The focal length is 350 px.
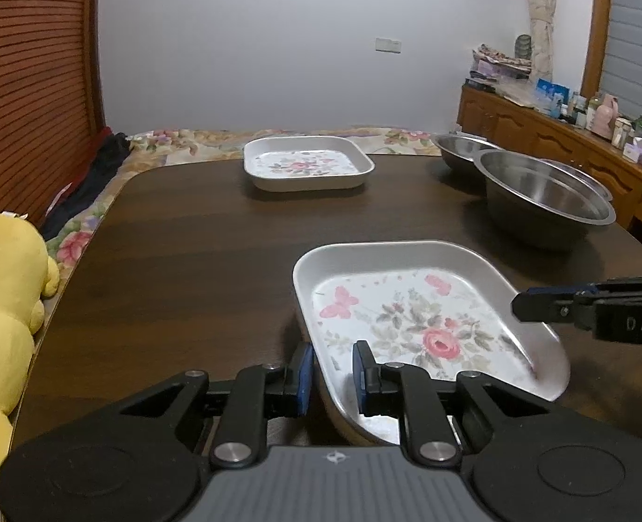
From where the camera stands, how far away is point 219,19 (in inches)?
62.80

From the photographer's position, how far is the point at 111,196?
2.662 ft

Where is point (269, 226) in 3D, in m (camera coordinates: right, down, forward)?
(-0.046, -0.031, 0.309)

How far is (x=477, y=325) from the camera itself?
199 millimetres

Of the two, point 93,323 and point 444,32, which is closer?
point 93,323

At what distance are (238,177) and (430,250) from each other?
254 mm

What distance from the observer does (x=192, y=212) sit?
1.077 ft

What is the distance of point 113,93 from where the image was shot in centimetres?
170.2

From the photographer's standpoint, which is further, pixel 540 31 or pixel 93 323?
pixel 540 31

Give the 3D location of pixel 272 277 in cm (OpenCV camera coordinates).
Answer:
(-3.5, 1.2, 25.1)

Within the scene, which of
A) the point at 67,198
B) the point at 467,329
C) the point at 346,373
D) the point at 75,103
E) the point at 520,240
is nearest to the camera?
the point at 346,373

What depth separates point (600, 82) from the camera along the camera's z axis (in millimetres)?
1309

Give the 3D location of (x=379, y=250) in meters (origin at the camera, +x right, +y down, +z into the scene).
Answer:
(0.038, -0.007, 0.226)

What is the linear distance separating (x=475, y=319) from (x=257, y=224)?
0.200m

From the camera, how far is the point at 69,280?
0.238 m

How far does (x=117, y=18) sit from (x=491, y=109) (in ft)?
7.699

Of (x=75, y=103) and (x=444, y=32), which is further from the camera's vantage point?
(x=444, y=32)

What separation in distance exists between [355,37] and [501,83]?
93.6cm

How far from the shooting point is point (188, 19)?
5.097 feet

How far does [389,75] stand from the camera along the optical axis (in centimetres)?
197.4

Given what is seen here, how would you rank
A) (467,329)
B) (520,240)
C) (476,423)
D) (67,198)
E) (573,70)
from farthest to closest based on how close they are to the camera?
(573,70) > (67,198) > (520,240) > (467,329) > (476,423)

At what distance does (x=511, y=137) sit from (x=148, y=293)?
2.003 meters

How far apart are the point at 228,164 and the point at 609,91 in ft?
6.828
